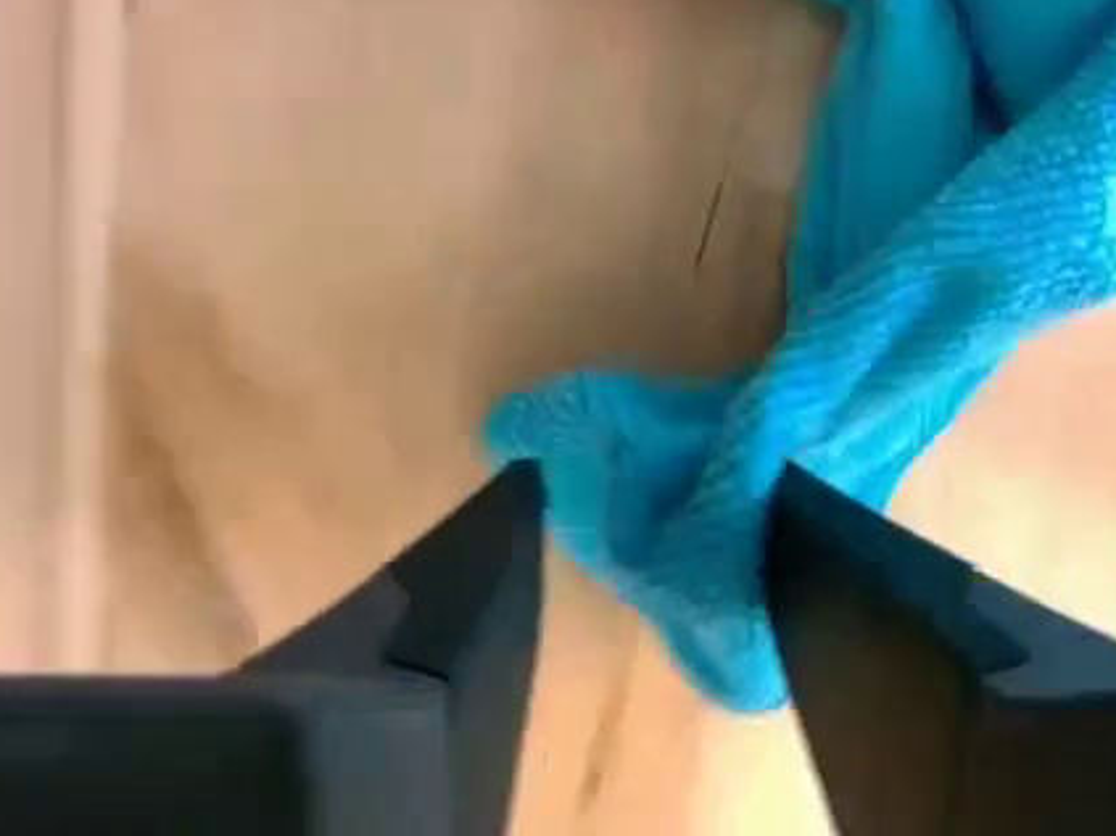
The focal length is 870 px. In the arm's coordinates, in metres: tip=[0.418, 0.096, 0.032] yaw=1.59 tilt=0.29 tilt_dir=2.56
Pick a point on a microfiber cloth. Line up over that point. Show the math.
Microfiber cloth: pixel (1098, 30)
Where the gripper would land: (676, 511)
Gap right in the picture ≈ 0.057 m
Gap up in the picture ≈ 0.062 m
Picture right, in the arm's axes = (cos(yaw), sin(yaw)) = (cos(1.59), sin(1.59)) = (-0.019, 1.000)
Picture up, in the arm's axes = (-sin(yaw), cos(yaw)) = (-1.000, -0.019)
Move = gap right × picture right + gap up × picture up = 0.057 × (-0.019, 1.000) + 0.062 × (-1.000, -0.019) = (-0.063, 0.056) m
New position = tip + move = (0.418, 0.096) + (-0.063, 0.056) = (0.355, 0.152) m
Length of the move = √((-0.063)² + 0.056²) = 0.084 m
Already lined up (within 0.02 m)? 0.084 ≥ 0.02, so no
